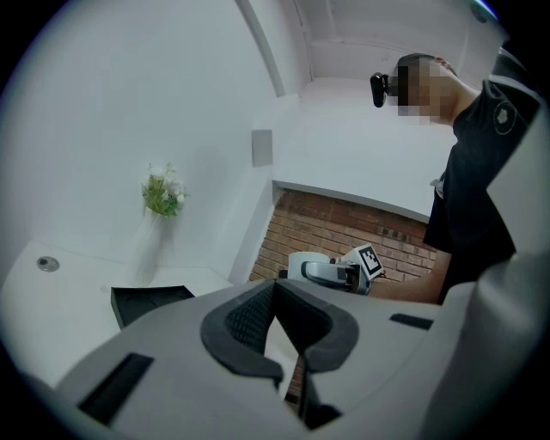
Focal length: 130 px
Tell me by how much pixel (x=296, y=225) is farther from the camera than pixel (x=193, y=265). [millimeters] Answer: about 231 millimeters
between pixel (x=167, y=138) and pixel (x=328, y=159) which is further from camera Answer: pixel (x=328, y=159)
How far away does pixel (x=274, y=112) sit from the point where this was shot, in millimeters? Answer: about 703 millimeters
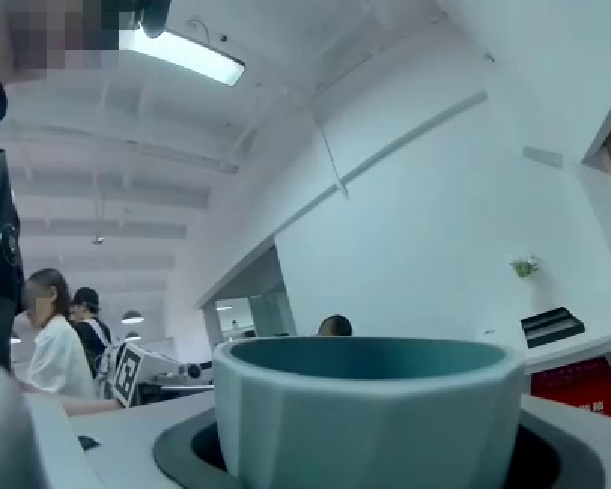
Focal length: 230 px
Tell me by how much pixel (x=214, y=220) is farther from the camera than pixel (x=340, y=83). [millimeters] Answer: about 1823 millimeters
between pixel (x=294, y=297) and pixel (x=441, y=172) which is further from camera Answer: pixel (x=294, y=297)
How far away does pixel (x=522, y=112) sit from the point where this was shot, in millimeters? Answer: about 762 millimeters
